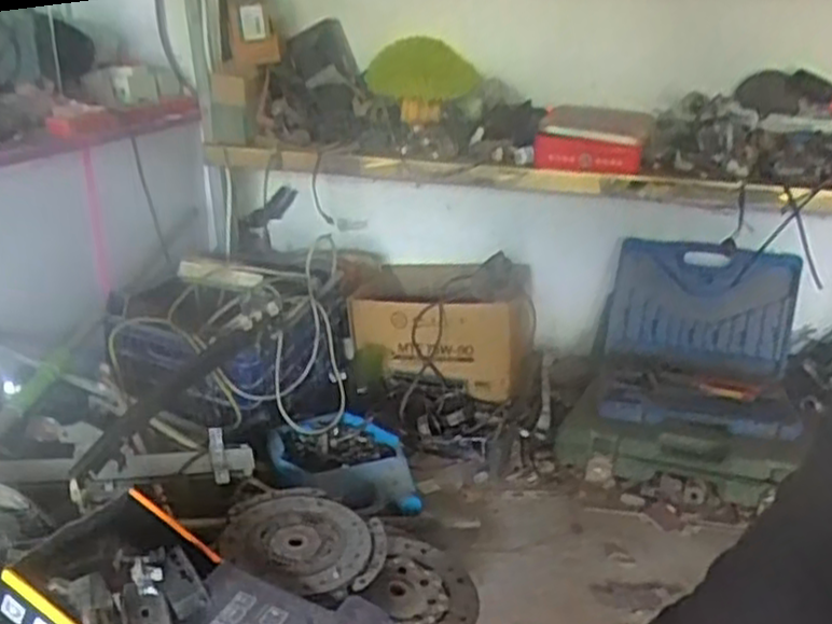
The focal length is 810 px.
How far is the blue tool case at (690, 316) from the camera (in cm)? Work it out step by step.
Edge pixels: (609, 297), (793, 321)
Physical size ≈ 41.5 cm
Apparent size = √((793 − 609)² + (321 − 297)²) = 186 px
Distance from the camera = focal length × physical size / apparent size = 810 × 41.5 / 186 = 180.7 cm
